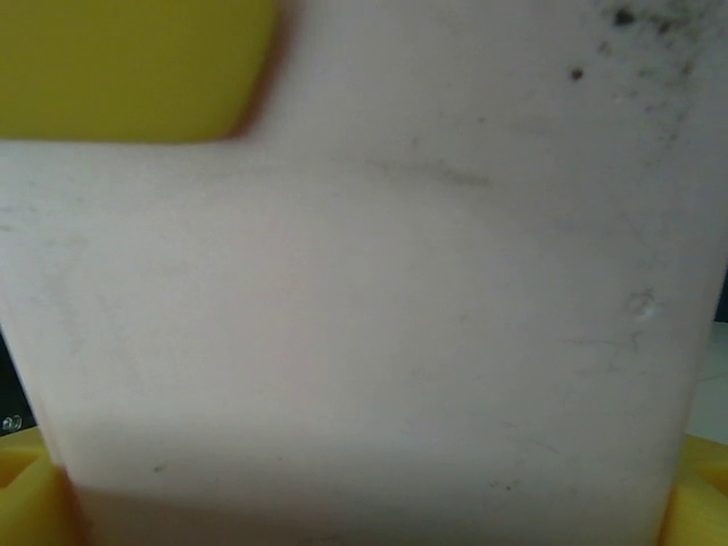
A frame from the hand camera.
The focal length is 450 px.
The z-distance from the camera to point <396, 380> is 2 in.
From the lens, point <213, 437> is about 2 in away.
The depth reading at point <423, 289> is 2 in.
